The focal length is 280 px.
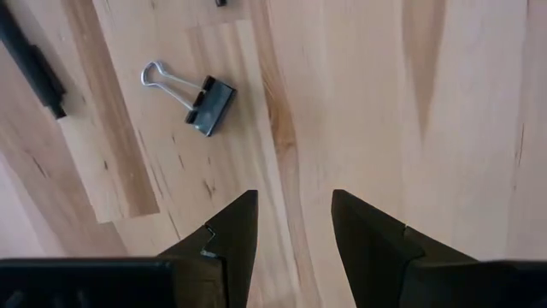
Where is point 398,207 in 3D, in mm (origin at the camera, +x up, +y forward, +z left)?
(-39, 212, -95)

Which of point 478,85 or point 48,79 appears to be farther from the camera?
point 478,85

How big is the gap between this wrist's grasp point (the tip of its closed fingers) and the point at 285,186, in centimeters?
9.0

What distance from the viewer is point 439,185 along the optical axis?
0.688 ft

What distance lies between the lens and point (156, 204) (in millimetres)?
195

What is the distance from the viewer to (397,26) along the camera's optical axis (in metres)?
0.175

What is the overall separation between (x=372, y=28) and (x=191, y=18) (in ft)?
0.367

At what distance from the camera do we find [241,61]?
17.3 centimetres

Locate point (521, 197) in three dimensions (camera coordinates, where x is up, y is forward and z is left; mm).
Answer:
(-32, 219, -197)

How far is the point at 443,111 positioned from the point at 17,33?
0.269 m

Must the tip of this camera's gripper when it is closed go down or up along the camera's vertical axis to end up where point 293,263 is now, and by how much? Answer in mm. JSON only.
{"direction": "down", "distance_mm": 66}

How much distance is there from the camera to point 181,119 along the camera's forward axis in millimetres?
180

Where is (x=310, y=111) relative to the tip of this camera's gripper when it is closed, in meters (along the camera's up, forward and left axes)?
(0.049, 0.076, -0.014)

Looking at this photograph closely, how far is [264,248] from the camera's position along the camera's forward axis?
0.213 meters

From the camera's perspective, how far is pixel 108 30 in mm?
162

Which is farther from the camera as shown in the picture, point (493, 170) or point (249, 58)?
point (493, 170)

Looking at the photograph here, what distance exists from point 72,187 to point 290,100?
6.26 inches

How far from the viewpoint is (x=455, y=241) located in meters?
0.226

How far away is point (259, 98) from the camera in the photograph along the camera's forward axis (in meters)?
0.181

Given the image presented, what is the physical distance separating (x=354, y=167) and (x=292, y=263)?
9.1cm

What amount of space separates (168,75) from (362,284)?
156 mm

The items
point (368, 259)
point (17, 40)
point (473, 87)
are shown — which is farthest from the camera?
point (473, 87)

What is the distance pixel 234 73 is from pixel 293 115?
0.154 feet

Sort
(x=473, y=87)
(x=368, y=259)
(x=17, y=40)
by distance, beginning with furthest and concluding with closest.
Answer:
(x=473, y=87), (x=17, y=40), (x=368, y=259)

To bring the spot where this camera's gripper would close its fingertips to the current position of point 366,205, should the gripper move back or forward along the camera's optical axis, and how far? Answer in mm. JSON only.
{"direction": "back", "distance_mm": 20}

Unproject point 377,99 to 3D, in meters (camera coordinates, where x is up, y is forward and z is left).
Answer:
(0.039, 0.187, -0.069)

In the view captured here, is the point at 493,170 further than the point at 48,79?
Yes
